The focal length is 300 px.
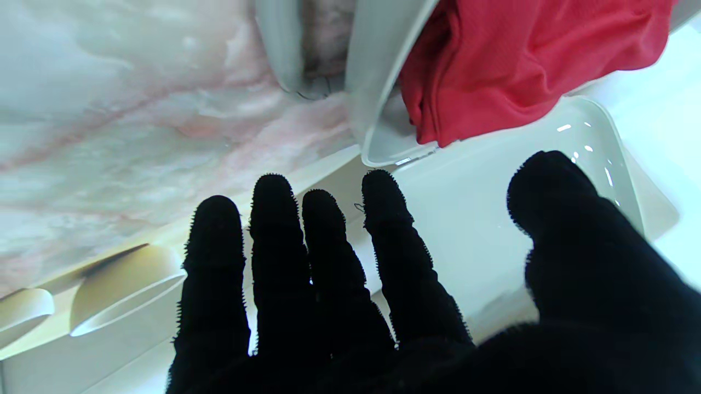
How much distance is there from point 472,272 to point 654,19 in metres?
0.264

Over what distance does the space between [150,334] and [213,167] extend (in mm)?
206

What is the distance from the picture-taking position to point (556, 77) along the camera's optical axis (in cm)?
19.8

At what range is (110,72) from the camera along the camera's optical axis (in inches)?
5.53

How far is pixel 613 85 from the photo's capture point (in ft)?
1.372

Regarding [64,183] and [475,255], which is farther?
[475,255]

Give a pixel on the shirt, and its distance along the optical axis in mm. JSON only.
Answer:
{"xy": [526, 61], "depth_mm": 170}

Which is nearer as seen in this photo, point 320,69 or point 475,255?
point 320,69

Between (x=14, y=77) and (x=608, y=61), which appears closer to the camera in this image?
(x=14, y=77)

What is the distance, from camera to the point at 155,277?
0.330 metres

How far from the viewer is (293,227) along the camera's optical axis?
4.23 inches

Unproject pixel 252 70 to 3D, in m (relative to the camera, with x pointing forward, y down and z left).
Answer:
(0.179, -0.076, 0.060)

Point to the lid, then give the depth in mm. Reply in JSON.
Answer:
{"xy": [493, 219], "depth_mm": 351}

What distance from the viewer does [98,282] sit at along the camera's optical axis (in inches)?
13.16

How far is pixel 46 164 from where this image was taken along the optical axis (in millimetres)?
176

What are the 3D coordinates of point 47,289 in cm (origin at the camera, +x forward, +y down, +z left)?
(33.5, 10.6, 34.8)

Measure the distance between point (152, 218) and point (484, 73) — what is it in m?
0.332

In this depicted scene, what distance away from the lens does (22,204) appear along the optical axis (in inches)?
7.86

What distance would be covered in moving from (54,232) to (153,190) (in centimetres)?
8.8
